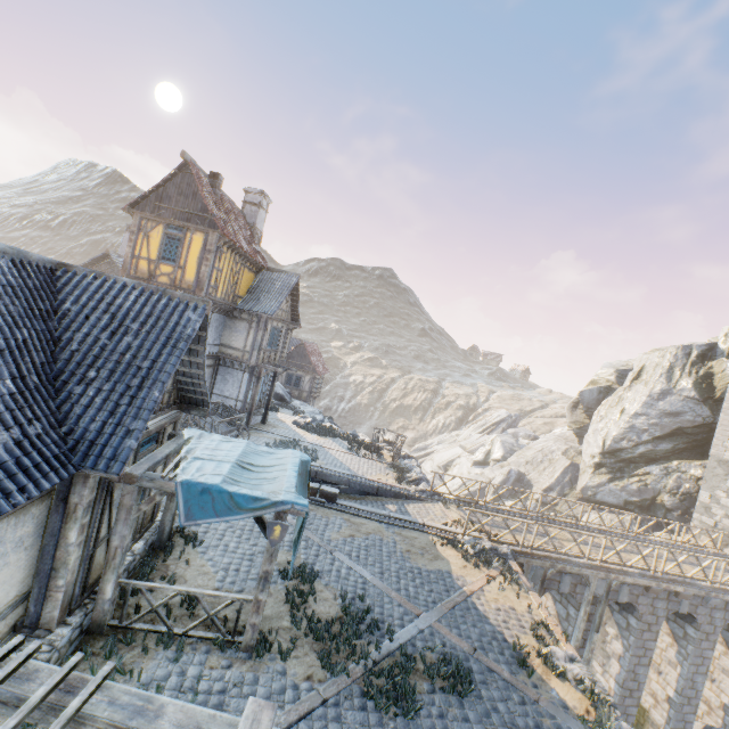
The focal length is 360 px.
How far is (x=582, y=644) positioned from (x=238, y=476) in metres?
16.9

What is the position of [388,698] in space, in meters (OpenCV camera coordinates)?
(0.45, 6.18, 6.74)

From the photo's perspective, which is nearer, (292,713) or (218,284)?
(292,713)

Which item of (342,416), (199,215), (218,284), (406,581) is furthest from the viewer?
(342,416)

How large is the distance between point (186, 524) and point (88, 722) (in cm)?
415

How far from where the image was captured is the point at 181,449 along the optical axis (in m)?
8.90

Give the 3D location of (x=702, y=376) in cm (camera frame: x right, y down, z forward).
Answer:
(2457, 87, 2652)

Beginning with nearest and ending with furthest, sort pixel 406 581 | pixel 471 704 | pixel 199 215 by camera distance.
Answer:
1. pixel 471 704
2. pixel 406 581
3. pixel 199 215

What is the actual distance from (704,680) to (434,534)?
1458cm

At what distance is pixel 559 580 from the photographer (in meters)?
15.0

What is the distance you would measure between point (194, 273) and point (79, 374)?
38.9 feet

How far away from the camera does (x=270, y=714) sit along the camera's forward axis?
2998 mm

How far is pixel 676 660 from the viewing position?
16547 mm

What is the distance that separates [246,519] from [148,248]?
13.2 m

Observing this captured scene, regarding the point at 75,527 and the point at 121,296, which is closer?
the point at 75,527

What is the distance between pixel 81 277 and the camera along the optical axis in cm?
747

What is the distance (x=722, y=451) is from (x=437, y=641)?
80.8 ft

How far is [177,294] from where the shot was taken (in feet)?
25.7

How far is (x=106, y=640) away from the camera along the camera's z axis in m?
6.44

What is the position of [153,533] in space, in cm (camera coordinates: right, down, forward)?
(-542, 434, 935)

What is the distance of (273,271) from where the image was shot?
23047 mm

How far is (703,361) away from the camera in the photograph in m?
27.4

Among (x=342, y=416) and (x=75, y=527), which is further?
(x=342, y=416)
